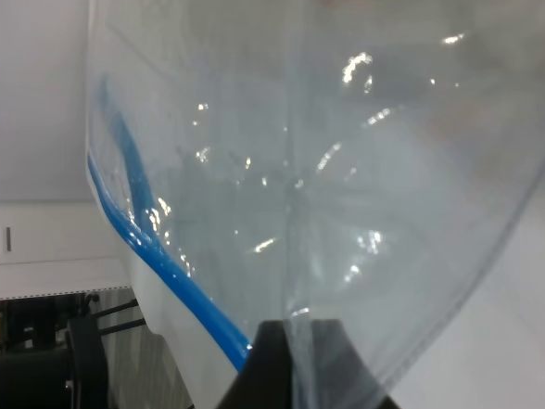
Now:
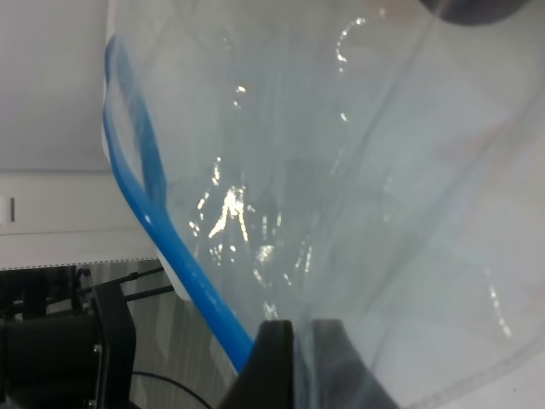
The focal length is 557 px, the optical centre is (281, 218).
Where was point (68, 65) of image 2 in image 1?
[50, 96]
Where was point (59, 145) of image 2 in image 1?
[45, 175]
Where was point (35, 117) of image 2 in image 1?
[19, 148]
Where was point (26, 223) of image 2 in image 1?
[22, 253]
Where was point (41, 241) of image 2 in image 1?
[37, 270]
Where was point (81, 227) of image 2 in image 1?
[77, 255]
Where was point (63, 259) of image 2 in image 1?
[60, 287]
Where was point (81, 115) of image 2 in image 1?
[65, 145]
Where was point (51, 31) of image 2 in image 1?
[32, 63]
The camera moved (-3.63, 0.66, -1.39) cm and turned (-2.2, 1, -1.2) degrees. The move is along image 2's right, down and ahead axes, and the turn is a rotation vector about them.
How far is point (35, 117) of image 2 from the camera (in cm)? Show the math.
Match in image 1: (19, 148)
Lens distortion: small
Corrected for the turn = (19, 148) rotated by (2.2, -1, 1.2) degrees = (7, 120)
Disparity in x = 7 - 35 = -28 px
Pixels from centre = 7 - 281 = -274 px
Depth = (focal length · move right - pixels from centre · move ahead) / disparity = (557 · (-3.63) - (-274) · (-1.39)) / (-28) = (-2021.91 - 380.86) / (-28) = -2402.77 / (-28) = 85.8 cm
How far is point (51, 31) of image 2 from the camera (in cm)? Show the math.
Match in image 1: (32, 63)
Lens distortion: small
Corrected for the turn = (32, 63) rotated by (2.2, -1, 1.2) degrees = (21, 33)
Disparity in x = 21 - 51 = -30 px
Pixels from centre = 21 - 281 = -260 px
Depth = (focal length · move right - pixels from centre · move ahead) / disparity = (557 · (-3.63) - (-260) · (-1.39)) / (-30) = (-2021.91 - 361.4) / (-30) = -2383.31 / (-30) = 79.4 cm
